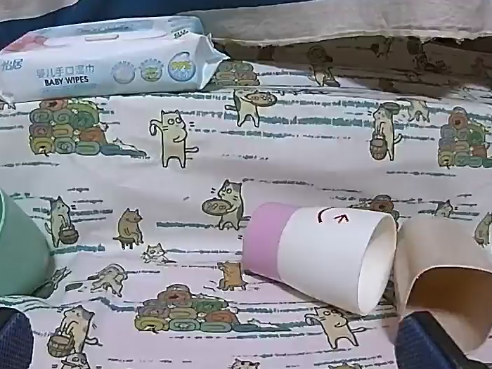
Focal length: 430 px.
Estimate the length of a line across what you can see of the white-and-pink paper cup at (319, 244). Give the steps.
Real size ≈ 7.0 cm
Endpoints: (303, 293), (333, 206)
Apparent size = √((333 - 303)² + (293 - 206)²) = 92 px
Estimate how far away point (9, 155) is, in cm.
37.7
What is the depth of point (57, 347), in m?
0.265
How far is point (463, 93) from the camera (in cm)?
46.0
